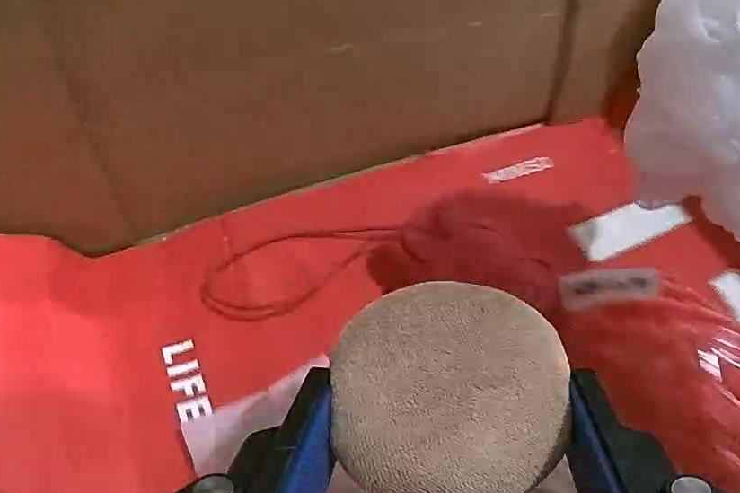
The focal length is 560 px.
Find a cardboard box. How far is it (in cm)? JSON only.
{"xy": [136, 75], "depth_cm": 16.1}
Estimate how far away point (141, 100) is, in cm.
16.9
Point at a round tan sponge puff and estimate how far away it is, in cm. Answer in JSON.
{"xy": [451, 380], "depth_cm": 11.1}
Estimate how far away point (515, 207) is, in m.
0.249
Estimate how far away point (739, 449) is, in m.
0.140
